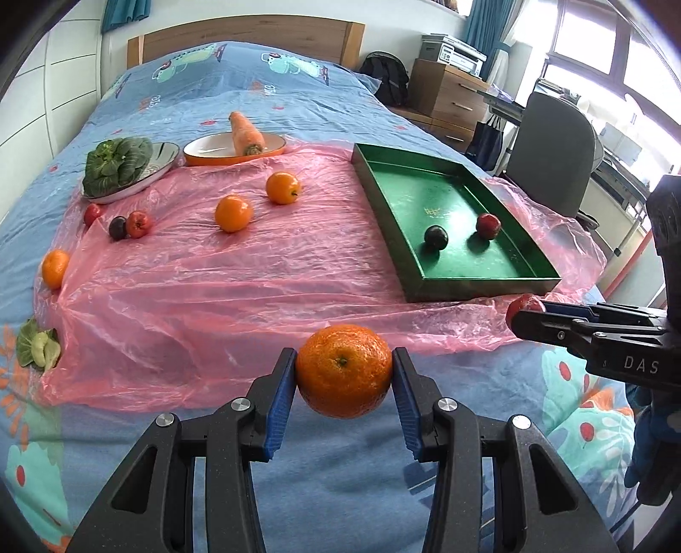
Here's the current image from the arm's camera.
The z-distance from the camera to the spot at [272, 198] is 276 millimetres.
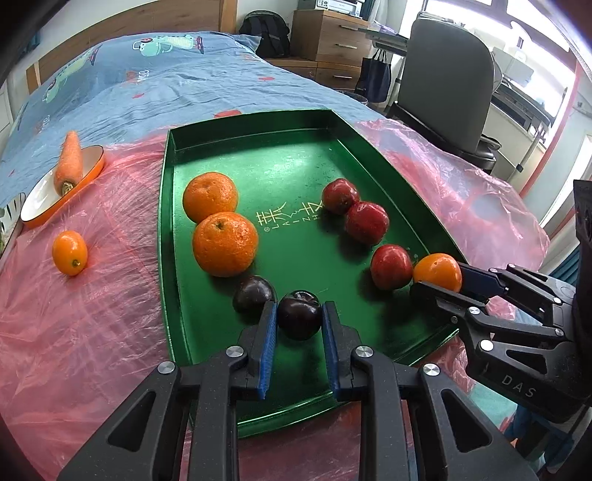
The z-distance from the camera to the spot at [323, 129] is 288 millimetres.
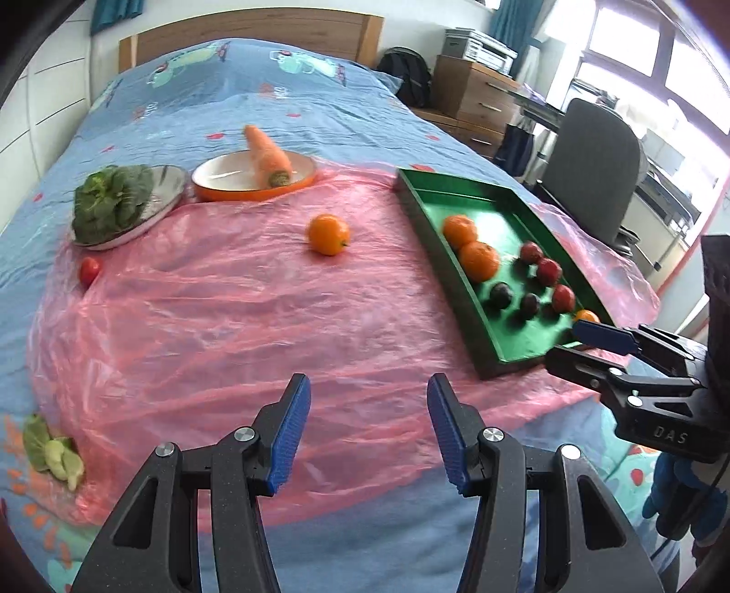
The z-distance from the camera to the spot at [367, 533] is 130 millimetres.
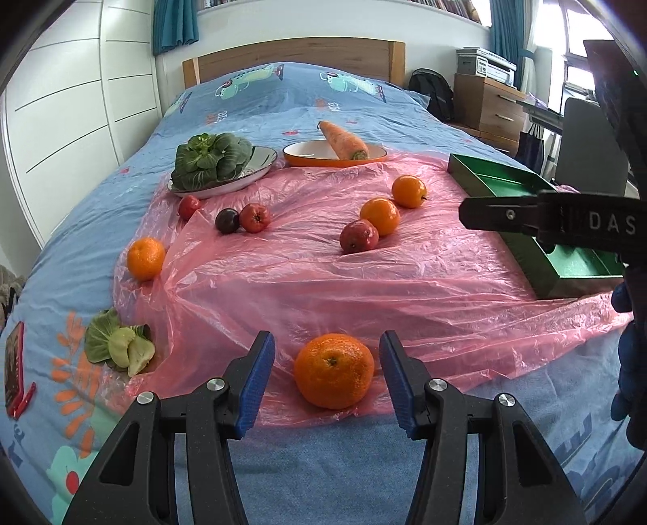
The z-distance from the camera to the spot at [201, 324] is 128 millimetres.
